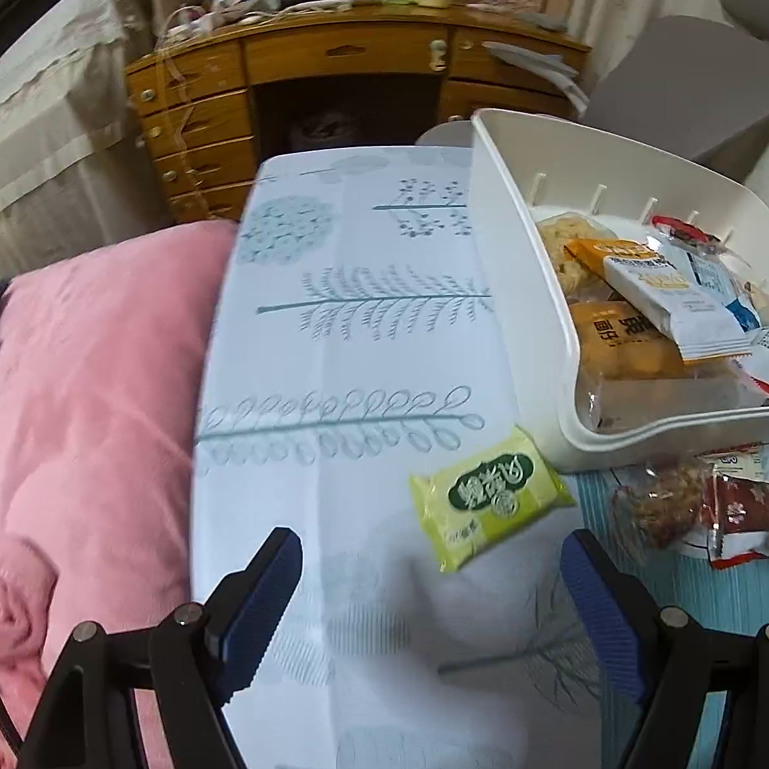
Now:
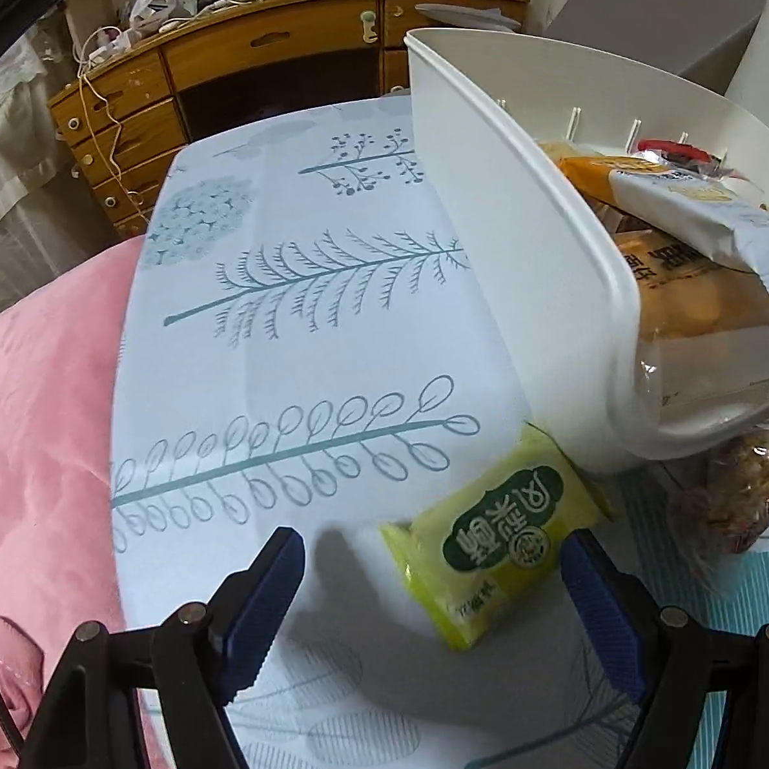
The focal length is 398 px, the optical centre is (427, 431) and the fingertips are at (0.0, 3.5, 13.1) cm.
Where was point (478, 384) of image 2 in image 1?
[488, 395]
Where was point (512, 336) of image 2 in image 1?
[516, 366]
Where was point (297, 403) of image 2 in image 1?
[359, 388]
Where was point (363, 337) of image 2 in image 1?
[412, 349]
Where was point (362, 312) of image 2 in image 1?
[413, 332]
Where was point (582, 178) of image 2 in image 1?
[587, 257]
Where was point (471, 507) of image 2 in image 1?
[470, 471]
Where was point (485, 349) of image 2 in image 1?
[495, 372]
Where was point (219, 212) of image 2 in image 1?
[305, 228]
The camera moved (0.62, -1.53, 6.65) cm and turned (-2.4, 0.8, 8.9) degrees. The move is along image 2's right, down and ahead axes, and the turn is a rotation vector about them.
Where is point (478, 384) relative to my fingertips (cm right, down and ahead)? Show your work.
In image 1: (488, 395)
Lens distortion: small
With the camera's turn undone = (488, 395) rotated by (2.4, -0.8, -8.9) degrees = (475, 370)
Disparity in y = 370 - 384 = -14 px
Pixels from centre = 370 - 431 = -61 px
Depth = (focal length · move down - pixels from centre · move ahead) / disparity = (398 · (-1.53) - (-61) · 6.65) / (-14) = (-608.94 - (-405.65)) / (-14) = -203.29 / (-14) = 14.5 cm
Right of the camera = (x - centre x) · depth / focal length = (478 - 427) · 14.5 / 398 = 1.9 cm
Down from the camera = (y - centre y) · depth / focal length = (384 - 431) · 14.5 / 398 = -1.7 cm
From the fingertips = (right, down, depth) - fingertips = (1.9, -1.7, 14.5) - (0.0, 3.5, 13.1) = (1.9, -5.2, 1.4) cm
Between the fingers? no
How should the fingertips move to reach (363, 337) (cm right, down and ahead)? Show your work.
In image 1: (412, 349)
Lens distortion: small
With the camera's turn undone = (412, 349) rotated by (2.4, -0.8, -8.9) degrees = (392, 335)
Disparity in x = 392 - 363 = 29 px
Pixels from centre = 392 - 427 = -35 px
Depth = (focal length · move right - pixels from centre · move ahead) / disparity = (398 · 0.62 - (-35) · 6.65) / 29 = (246.76 - (-232.75)) / 29 = 479.51 / 29 = 16.5 cm
Right of the camera ≈ -2.8 cm
Down from the camera ≈ -4.0 cm
From the fingertips = (right, down, depth) - fingertips = (-2.8, -4.0, 16.5) - (0.0, 3.5, 13.1) = (-2.8, -7.5, 3.4) cm
Between the fingers? no
